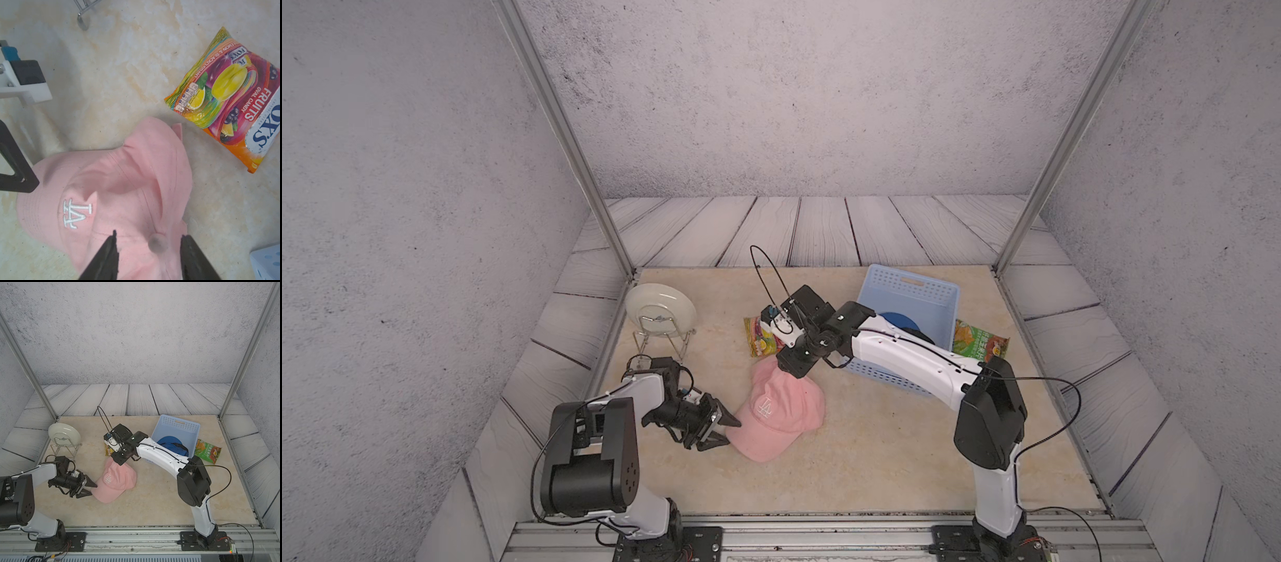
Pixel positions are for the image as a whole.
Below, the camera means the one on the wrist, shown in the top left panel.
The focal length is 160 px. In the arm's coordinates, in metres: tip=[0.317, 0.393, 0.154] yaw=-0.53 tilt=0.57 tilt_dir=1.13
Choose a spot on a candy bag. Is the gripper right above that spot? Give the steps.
Candy bag: pixel (240, 102)
Where the gripper would land: (156, 196)
Gap right in the image ~ 0.110 m
Gap up in the image ~ 0.119 m
Image right, in the arm's axes = (cos(yaw), sin(yaw)) = (cos(-0.53), sin(-0.53)) = (0.863, -0.506)
Image up, in the arm's axes = (-sin(yaw), cos(yaw)) = (0.506, 0.863)
Move = gap right * image right + gap up * image up = 0.110 * (0.863, -0.506) + 0.119 * (0.506, 0.863) = (0.155, 0.047) m
New position = tip + move = (0.317, 0.393) + (0.155, 0.047) = (0.472, 0.440) m
Distance to move = sqrt(0.155**2 + 0.047**2) = 0.162 m
Lined up (within 0.02 m)? 0.162 >= 0.02, so no
